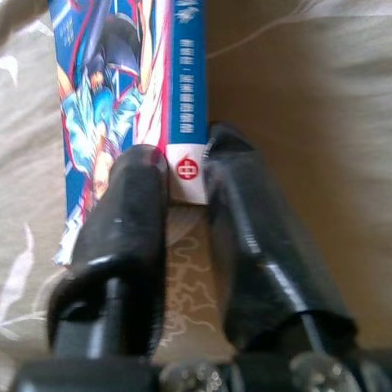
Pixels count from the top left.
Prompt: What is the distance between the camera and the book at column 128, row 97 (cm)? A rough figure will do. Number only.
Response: 14

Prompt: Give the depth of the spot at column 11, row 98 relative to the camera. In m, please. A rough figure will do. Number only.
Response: 0.23

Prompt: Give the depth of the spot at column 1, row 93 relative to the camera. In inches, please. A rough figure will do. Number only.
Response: 9

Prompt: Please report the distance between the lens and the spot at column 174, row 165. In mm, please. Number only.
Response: 82

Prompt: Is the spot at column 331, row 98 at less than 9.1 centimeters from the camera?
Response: no

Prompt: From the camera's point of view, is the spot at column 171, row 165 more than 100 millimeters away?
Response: no

